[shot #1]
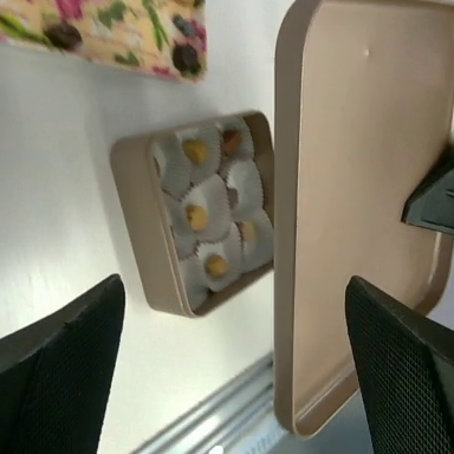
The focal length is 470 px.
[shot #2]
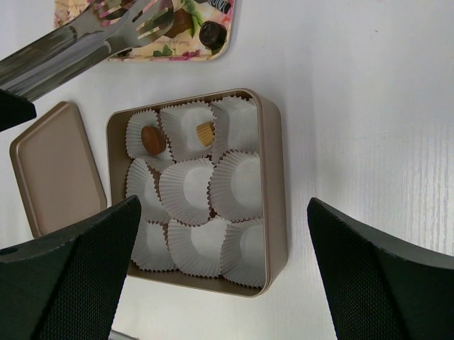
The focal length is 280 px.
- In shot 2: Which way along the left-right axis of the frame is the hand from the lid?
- right
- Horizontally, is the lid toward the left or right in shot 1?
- right
